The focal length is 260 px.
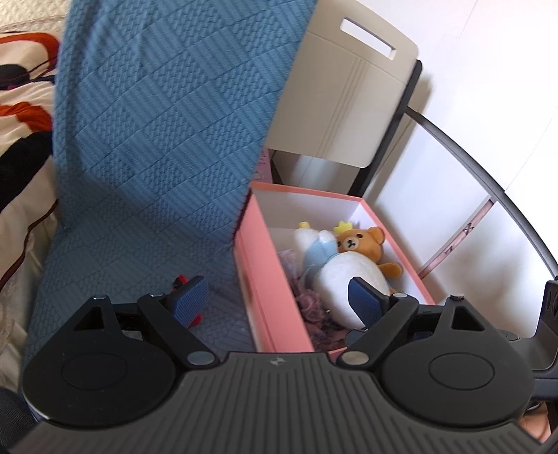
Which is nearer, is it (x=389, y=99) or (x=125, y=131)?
(x=125, y=131)

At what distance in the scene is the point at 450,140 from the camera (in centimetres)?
52.4

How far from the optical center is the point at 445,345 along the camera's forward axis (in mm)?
61

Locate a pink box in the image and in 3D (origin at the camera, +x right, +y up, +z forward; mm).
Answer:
(258, 286), at (-35, -92, 417)

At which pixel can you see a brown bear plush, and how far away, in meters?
(366, 244), 0.502 meters

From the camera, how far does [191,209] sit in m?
0.460

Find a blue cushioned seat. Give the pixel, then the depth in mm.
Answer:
(140,244), 442 mm

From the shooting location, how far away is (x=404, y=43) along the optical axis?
416mm

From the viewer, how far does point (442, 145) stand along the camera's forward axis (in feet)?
1.750

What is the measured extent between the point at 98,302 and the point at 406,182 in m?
0.701

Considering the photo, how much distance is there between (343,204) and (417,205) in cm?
19.6

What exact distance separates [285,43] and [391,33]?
27.2 centimetres

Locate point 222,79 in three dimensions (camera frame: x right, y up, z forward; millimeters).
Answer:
(-85, 222, 339)

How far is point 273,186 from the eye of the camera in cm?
51.9

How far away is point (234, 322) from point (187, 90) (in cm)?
37.0

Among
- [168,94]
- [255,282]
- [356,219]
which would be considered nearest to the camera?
[168,94]

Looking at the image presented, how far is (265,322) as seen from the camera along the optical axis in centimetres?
38.9

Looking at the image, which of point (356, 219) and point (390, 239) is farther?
point (356, 219)

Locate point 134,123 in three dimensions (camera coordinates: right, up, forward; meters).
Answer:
(-0.227, 0.165, 0.339)

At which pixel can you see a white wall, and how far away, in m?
(488, 105), 0.415 m

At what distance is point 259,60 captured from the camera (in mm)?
329
